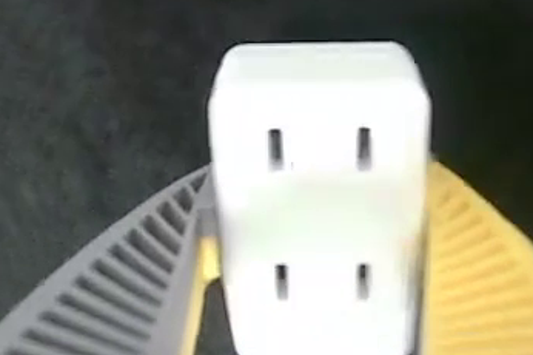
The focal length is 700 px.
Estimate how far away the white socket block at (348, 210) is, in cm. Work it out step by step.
Physical size ≈ 3.0 cm
Endpoints: (217, 210), (424, 210)
Size in pixels = 424 - 217 = 207 px
Depth = focal length × physical size / size in pixels = 700 × 3.0 / 207 = 10.1 cm
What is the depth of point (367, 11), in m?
0.117
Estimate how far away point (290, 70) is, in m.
0.098
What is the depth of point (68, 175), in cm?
13.0
